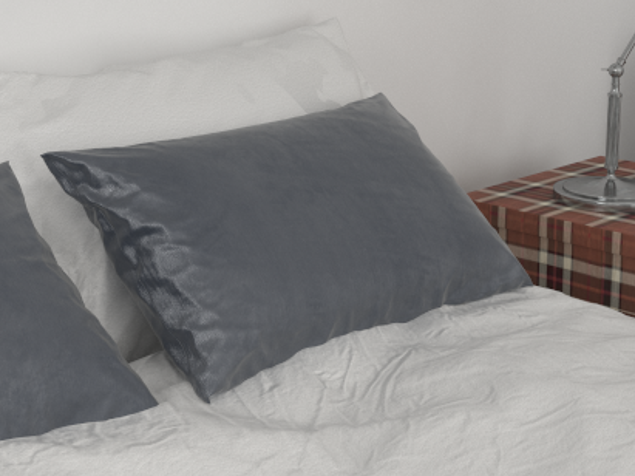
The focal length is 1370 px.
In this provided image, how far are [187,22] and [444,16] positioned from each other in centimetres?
86

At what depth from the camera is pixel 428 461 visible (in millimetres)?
1899

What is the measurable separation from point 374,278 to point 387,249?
2.5 inches

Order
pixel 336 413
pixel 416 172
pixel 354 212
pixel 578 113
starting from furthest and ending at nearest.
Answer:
pixel 578 113
pixel 416 172
pixel 354 212
pixel 336 413

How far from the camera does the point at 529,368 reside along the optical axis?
212 centimetres

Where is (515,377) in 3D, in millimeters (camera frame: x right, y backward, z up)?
(298, -2090, -209)

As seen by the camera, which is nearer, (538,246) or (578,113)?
(538,246)

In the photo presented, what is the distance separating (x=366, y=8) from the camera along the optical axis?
3.20m

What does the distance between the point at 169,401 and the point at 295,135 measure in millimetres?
613

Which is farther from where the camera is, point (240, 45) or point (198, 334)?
point (240, 45)

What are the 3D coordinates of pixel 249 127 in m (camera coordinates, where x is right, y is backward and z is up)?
(-0.12, -2.43, 0.20)

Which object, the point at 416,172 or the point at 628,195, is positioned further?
the point at 628,195

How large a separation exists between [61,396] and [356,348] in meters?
0.57

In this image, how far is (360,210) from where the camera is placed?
2.35 meters

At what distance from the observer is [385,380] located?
217 cm

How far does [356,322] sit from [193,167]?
14.7 inches

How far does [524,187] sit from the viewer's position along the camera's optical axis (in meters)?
3.35

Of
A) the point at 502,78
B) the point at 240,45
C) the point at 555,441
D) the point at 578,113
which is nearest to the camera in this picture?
the point at 555,441

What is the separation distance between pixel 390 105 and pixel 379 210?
1.32 ft

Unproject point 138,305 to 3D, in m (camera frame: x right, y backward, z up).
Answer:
(-0.28, -2.19, -0.10)

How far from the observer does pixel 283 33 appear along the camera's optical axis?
3.02 m

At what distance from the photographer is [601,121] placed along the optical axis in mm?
4074

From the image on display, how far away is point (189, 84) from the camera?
8.13ft
